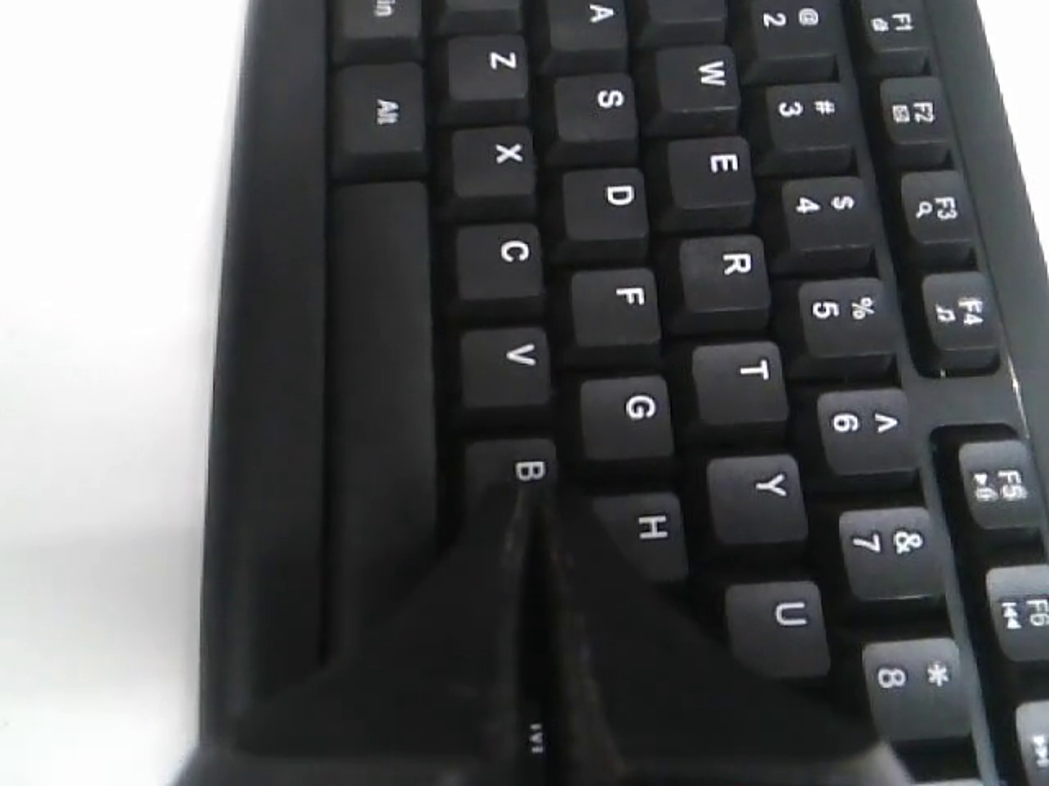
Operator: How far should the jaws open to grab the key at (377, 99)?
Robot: 0.7 inches.
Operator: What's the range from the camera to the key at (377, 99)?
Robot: 5.8 inches.
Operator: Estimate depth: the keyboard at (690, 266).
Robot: 5.4 inches.
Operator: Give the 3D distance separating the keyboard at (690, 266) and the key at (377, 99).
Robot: 2.5 inches.
